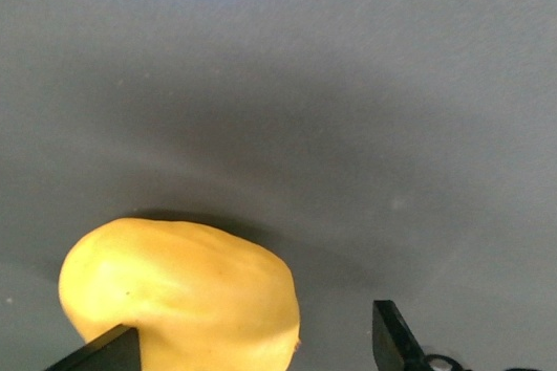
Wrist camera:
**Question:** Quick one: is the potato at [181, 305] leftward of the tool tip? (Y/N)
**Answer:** Y

